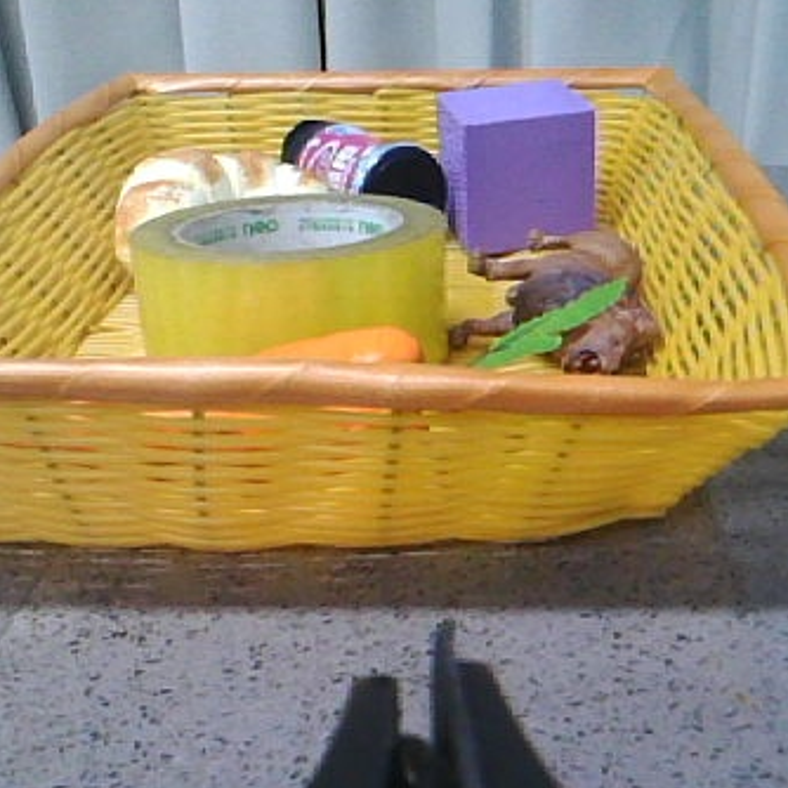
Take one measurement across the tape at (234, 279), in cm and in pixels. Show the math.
Physical size: about 10.2 cm
Opposite edges: (135, 278), (442, 278)
Size in pixels = 442 - 135 = 307 px
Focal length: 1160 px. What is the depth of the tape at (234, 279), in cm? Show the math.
Depth = focal length * physical size / size in pixels = 1160 * 10.2 / 307 = 38.5 cm
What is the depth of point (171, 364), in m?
0.259
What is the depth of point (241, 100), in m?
0.594
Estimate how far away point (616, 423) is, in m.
0.268
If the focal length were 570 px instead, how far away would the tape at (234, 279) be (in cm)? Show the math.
Depth = focal length * physical size / size in pixels = 570 * 10.2 / 307 = 18.9 cm
